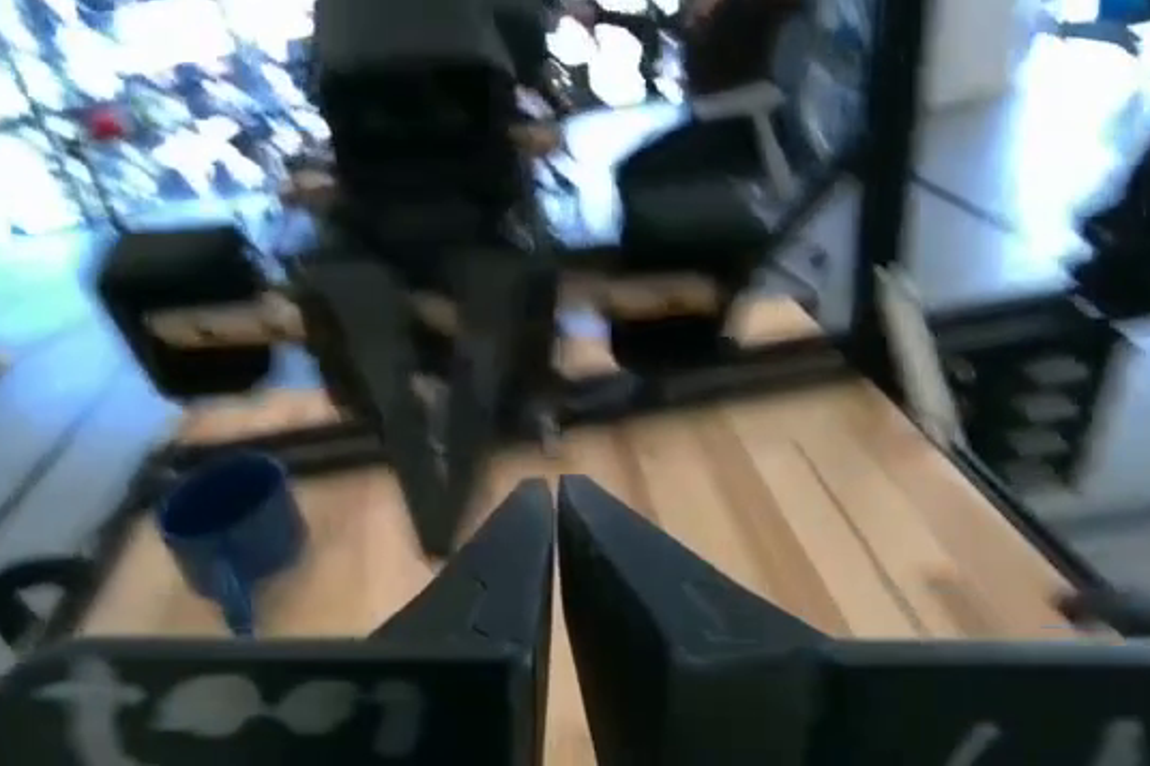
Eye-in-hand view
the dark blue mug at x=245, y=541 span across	10.1 centimeters
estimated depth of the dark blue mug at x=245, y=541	51.9 centimeters
